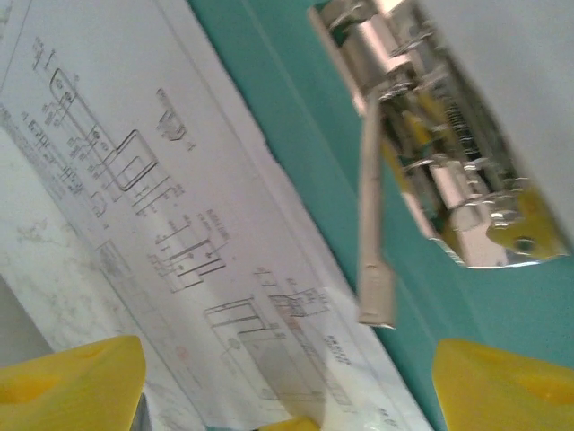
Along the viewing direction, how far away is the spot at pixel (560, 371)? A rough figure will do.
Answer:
71 millimetres
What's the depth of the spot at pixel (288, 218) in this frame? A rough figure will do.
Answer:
153 millimetres
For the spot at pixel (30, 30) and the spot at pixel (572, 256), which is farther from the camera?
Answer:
The spot at pixel (30, 30)
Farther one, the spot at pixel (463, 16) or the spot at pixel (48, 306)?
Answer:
The spot at pixel (48, 306)
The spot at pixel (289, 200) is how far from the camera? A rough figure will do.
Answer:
148 millimetres
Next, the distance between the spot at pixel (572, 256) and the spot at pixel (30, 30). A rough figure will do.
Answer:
274 millimetres
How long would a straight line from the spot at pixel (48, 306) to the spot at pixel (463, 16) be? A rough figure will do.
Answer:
475 millimetres
